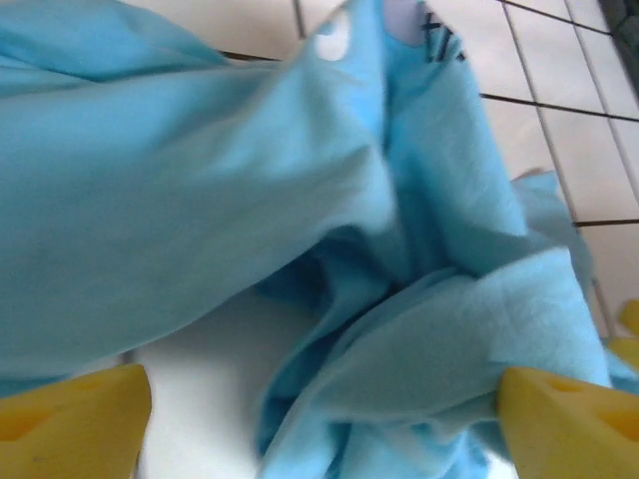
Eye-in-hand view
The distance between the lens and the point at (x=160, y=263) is 14.1 centimeters.
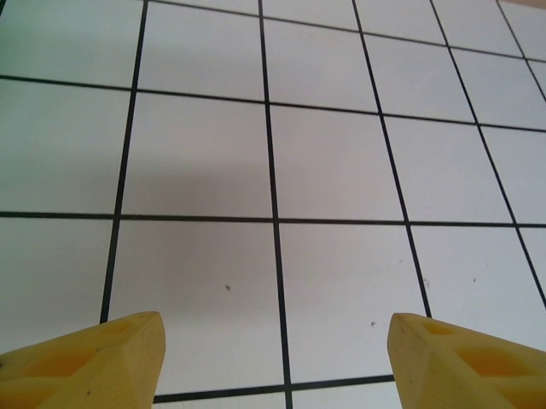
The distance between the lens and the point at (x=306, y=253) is 22.1 centimeters.
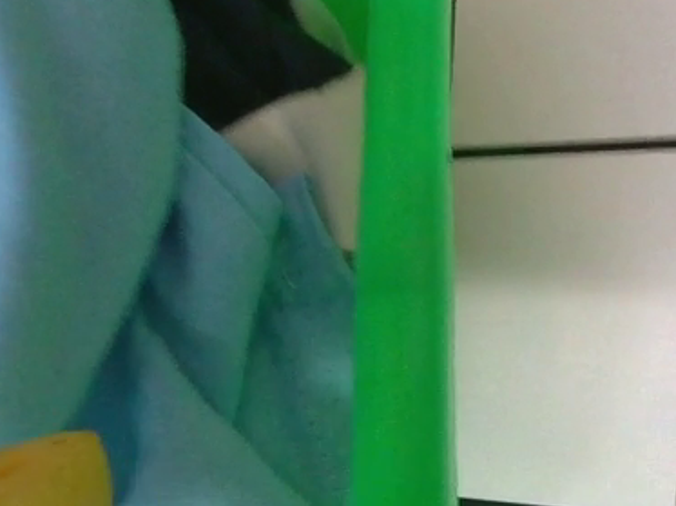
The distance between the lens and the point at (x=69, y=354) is 12.0 centimeters.
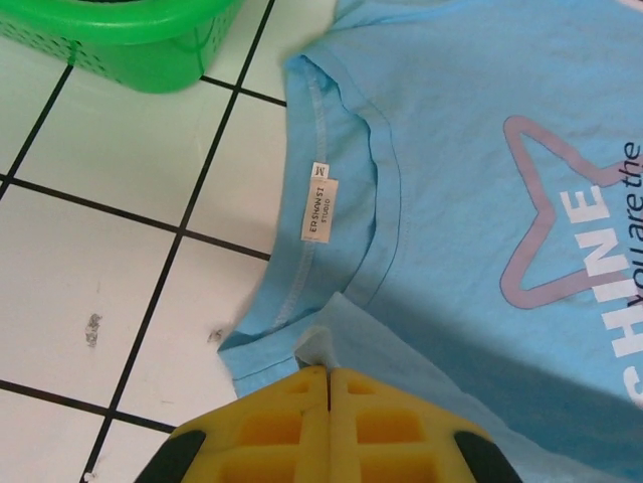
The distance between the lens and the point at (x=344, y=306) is 21.7 centimeters.
